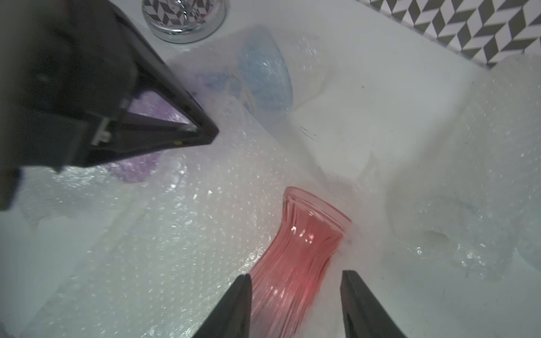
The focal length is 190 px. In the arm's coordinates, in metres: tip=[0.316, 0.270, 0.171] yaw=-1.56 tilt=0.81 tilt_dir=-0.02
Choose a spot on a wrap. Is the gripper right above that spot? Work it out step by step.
Wrap: at (164, 234)
Going straight down, the gripper lands at: (276, 260)
Offset right in the picture ≈ -0.144 m
Offset up in the picture ≈ 0.029 m
Picture right, in the arm's axes = (cos(yaw), sin(yaw)) = (cos(-1.56), sin(-1.56)) = (0.011, -1.000)
Picture up, in the arm's axes = (-sin(yaw), cos(yaw)) = (1.000, 0.011)
Move = offset right × picture right + offset up × picture up = -0.144 × (0.011, -1.000) + 0.029 × (1.000, 0.011) = (0.027, 0.144) m
Goal = tip + move = (0.316, 0.270) + (0.027, 0.144) = (0.343, 0.414) m
Length of the move = √(0.027² + 0.144²) = 0.147 m
Lined up (within 0.02 m)? 0.147 ≥ 0.02, so no
